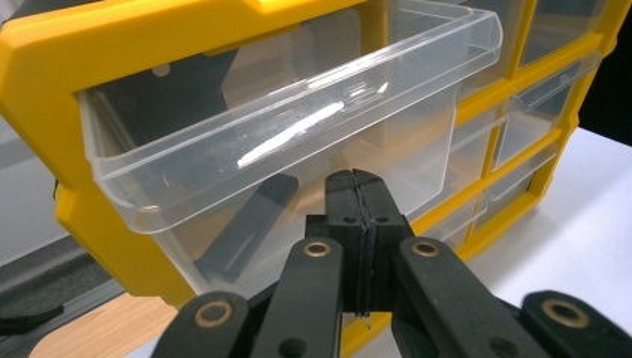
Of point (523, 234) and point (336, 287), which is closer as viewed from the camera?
point (336, 287)

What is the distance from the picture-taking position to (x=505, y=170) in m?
0.303

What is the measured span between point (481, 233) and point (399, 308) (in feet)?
1.076

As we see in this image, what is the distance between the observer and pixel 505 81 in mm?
229

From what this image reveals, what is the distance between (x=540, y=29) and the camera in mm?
223

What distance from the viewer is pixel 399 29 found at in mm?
130

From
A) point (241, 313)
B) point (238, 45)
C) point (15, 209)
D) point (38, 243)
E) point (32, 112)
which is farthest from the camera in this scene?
point (38, 243)

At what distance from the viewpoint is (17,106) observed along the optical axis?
82 mm

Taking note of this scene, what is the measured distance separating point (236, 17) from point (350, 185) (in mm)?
65

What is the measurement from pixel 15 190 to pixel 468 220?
1.400 metres

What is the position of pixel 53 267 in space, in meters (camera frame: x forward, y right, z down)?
(1.253, -1.021, 0.345)

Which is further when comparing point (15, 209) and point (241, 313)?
point (15, 209)

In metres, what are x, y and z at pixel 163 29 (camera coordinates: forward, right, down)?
(0.091, -0.043, -0.042)

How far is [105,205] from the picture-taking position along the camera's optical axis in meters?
0.106

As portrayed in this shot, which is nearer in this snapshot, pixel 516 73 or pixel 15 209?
pixel 516 73

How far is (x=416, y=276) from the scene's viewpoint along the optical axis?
6.5 centimetres

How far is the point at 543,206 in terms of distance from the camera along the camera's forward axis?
407 millimetres

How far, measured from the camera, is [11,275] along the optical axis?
1.196 meters

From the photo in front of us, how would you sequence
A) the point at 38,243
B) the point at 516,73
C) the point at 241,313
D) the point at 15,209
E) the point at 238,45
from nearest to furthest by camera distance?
the point at 241,313
the point at 238,45
the point at 516,73
the point at 15,209
the point at 38,243

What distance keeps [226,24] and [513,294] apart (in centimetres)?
36.5

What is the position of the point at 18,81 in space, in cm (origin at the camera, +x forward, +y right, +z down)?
(8.0, -7.3, -2.4)

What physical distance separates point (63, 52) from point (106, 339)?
400 mm

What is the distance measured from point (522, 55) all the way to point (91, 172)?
262 millimetres
